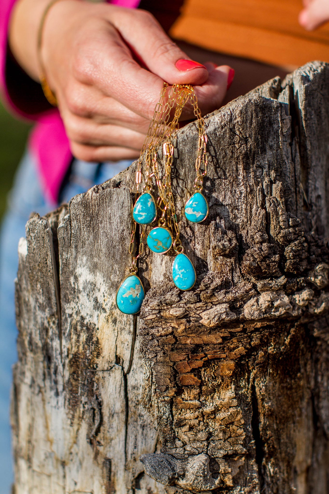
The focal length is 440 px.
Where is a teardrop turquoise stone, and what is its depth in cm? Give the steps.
Position in the image: (130, 295)
Edge pixels: (126, 313), (134, 274)
Span in pixels = sqrt((134 - 126)^2 + (313 - 274)^2) = 40 px
Actual span ≈ 2.1 cm
Distance = focal length * actual span / span in pixels = 440 * 2.1 / 40 = 23.1 cm
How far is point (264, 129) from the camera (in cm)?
23.8
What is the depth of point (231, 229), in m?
0.239
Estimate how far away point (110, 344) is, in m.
0.249
